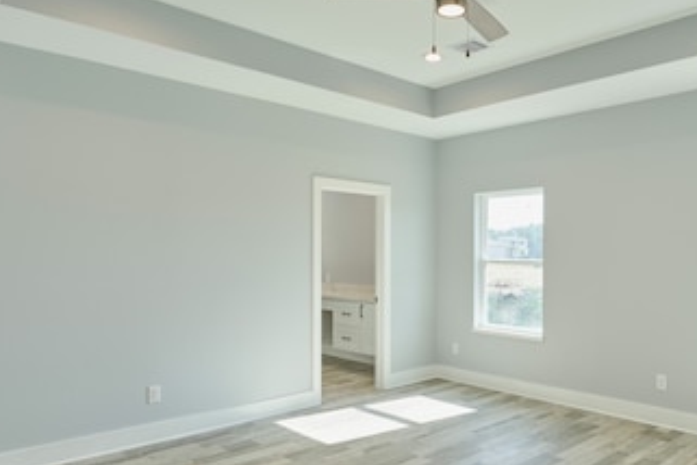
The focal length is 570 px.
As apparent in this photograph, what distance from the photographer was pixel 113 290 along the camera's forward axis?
440cm

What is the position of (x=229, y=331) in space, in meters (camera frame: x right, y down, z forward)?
(-0.93, 0.83, 4.92)

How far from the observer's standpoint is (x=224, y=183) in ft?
16.2

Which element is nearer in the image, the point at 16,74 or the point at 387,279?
the point at 16,74

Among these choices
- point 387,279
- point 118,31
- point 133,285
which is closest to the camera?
point 118,31

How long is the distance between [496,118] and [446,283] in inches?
76.7

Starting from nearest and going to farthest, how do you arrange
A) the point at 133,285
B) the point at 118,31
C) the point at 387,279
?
the point at 118,31
the point at 133,285
the point at 387,279

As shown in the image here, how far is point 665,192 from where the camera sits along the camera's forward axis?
14.3 feet

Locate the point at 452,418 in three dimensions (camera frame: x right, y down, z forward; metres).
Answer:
(0.92, 1.61, 4.77)

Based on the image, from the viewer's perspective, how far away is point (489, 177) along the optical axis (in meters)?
5.85

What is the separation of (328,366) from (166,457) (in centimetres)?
328

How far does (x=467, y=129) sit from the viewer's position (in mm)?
5883

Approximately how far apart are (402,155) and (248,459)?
3.43 meters

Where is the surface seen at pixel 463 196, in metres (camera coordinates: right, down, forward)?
(1.29, -0.38, 6.13)

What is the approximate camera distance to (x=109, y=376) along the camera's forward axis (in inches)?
171

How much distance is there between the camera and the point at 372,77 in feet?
16.6

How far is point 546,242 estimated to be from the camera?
208 inches

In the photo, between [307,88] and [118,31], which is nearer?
[118,31]

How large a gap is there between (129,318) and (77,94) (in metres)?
1.58

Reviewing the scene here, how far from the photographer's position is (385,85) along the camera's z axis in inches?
204

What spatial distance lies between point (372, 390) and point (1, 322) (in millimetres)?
3248

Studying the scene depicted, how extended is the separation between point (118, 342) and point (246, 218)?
1358 millimetres

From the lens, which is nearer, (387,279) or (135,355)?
(135,355)
